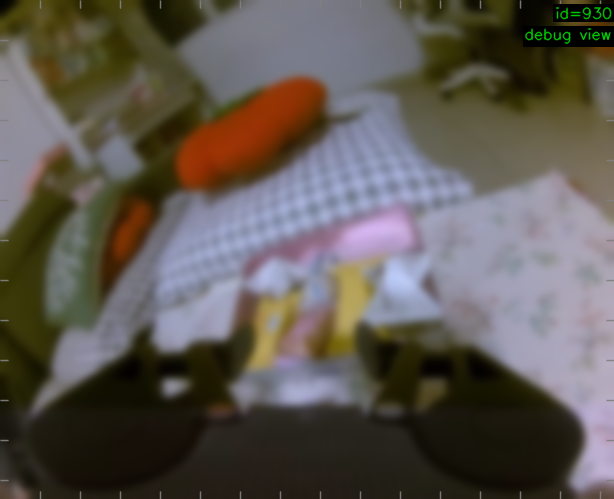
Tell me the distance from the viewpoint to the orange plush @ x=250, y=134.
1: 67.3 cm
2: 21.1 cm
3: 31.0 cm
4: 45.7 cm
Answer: 4
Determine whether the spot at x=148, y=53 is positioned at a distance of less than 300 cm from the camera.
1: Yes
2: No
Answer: 1
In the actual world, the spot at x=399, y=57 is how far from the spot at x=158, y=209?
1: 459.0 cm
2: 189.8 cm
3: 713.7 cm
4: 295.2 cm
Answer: 2
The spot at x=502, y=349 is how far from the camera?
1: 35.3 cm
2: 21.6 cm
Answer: 2
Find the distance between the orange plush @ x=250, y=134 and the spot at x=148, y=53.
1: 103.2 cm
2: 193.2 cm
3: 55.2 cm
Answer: 2
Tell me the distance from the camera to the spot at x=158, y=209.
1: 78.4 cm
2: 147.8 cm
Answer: 1
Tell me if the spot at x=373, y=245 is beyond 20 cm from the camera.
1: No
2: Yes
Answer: 2
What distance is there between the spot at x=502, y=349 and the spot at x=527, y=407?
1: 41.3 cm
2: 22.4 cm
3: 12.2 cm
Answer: 2
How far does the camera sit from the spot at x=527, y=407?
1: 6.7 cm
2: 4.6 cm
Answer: 2
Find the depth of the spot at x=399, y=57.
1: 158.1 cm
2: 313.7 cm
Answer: 1
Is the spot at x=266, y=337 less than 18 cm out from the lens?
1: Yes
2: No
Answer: 2
